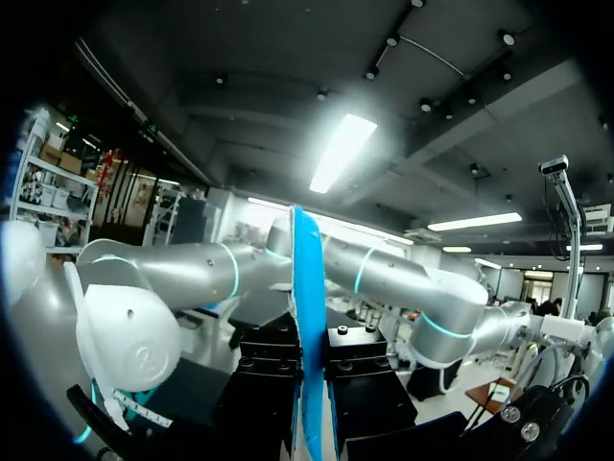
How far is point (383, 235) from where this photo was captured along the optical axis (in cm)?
504.9

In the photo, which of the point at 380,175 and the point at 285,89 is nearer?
the point at 285,89

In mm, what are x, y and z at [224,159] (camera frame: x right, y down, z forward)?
(-2048, -1774, 4167)

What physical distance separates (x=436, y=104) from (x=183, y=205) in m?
2.692

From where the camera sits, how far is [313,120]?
2389mm

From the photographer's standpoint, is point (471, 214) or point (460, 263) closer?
point (471, 214)

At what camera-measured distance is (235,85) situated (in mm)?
2000

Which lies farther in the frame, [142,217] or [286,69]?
[142,217]

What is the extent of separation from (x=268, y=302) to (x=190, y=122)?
3.362 metres

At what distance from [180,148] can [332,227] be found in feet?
12.788

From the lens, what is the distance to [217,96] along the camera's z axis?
221.0 centimetres

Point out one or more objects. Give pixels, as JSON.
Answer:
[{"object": "insole", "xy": [305, 316]}]

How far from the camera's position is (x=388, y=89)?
5.143 feet

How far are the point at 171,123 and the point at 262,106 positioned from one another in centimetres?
164.6

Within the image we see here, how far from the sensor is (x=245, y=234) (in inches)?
188.03

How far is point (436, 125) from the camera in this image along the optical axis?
5.248ft

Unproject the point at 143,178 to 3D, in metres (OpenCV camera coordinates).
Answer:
(-3.555, -1.218, 3.005)

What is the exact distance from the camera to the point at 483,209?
2582 millimetres
